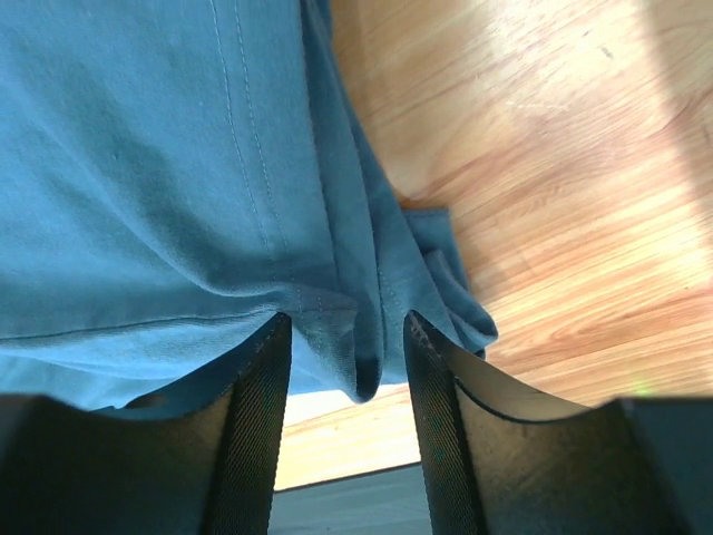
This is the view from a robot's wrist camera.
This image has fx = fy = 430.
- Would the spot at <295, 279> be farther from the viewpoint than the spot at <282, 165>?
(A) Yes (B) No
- A
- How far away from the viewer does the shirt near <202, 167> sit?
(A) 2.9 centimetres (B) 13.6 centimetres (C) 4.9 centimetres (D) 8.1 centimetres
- B
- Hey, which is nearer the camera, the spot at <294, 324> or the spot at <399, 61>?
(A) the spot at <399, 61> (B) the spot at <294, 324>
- A
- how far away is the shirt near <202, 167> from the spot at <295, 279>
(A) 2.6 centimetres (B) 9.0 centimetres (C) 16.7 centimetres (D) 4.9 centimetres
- D
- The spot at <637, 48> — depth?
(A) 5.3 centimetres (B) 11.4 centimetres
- B
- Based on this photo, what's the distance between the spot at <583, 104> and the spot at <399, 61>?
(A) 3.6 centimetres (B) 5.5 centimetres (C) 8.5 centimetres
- B
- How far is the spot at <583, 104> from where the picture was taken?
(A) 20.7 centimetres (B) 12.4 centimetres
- B
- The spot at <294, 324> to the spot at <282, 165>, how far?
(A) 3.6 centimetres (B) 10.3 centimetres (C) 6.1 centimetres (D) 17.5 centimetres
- C
